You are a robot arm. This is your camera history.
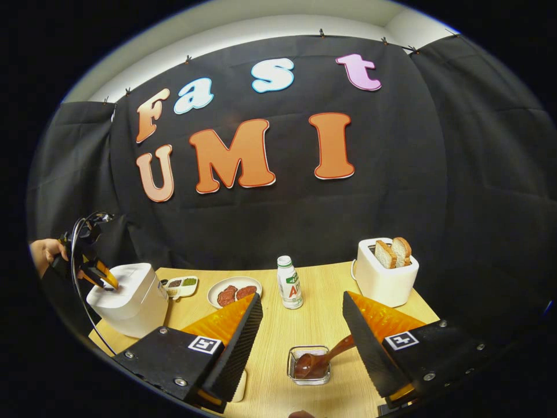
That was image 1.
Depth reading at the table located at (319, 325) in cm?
38.1 centimetres.
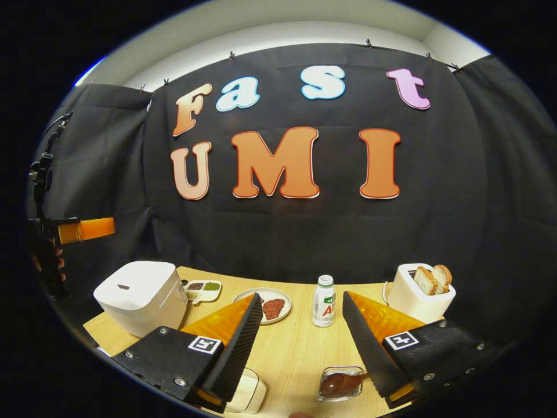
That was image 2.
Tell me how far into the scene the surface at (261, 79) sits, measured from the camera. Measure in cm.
64.2 centimetres.
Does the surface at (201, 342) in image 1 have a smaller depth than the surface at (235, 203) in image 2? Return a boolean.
True
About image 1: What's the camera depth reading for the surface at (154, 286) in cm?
44.5 centimetres.
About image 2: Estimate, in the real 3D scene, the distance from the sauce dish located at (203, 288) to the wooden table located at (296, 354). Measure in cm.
48.1 centimetres.
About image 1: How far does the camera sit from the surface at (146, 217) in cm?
80.9 centimetres.
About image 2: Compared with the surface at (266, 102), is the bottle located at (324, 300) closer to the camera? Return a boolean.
True
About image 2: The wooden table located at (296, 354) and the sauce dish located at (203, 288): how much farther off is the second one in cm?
33.2 centimetres.
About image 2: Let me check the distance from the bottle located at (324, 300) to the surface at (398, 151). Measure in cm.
63.2 centimetres.
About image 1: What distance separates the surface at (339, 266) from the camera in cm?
66.0 centimetres.
